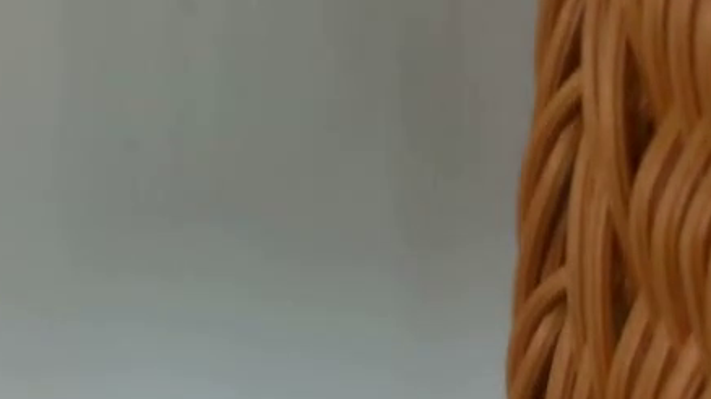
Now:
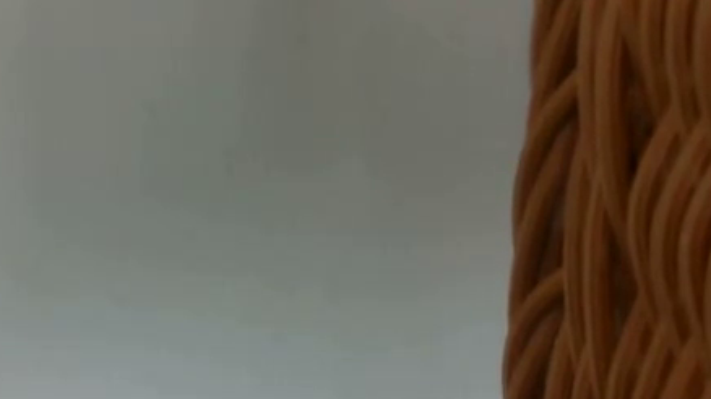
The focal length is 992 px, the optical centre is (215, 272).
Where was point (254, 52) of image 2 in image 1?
[253, 82]
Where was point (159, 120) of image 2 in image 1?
[154, 155]
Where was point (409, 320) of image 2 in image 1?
[424, 354]
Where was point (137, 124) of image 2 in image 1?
[130, 159]
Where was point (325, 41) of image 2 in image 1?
[329, 67]
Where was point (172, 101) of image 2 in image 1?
[167, 134]
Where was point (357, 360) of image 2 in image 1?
[368, 397]
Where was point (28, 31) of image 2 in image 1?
[14, 68]
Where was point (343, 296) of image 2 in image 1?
[352, 331]
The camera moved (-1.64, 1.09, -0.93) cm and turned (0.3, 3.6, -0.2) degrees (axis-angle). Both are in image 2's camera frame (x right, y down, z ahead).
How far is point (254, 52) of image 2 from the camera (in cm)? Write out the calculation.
In image 1: (253, 82)
Lens distortion: small
With the camera's turn undone = (253, 82) rotated by (-0.3, -3.6, 0.2) degrees = (191, 87)
Shift in x = 191 - 254 = -63 px
Pixels from centre = 191 - 215 = -24 px
Depth = (focal length * move right - pixels from centre * move ahead) / shift = (992 * (-1.64) - (-24) * (-0.93)) / (-63) = (-1626.88 - 22.32) / (-63) = -1649.2 / (-63) = 26.2 cm
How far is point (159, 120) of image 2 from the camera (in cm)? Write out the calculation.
In image 1: (154, 155)
Lens distortion: small
With the camera's turn undone = (154, 155) rotated by (-0.3, -3.6, 0.2) degrees = (92, 159)
Shift in x = 92 - 159 = -67 px
Pixels from centre = 92 - 215 = -123 px
Depth = (focal length * move right - pixels from centre * move ahead) / shift = (992 * (-1.64) - (-123) * (-0.93)) / (-67) = (-1626.88 - 114.39) / (-67) = -1741.27 / (-67) = 26.0 cm
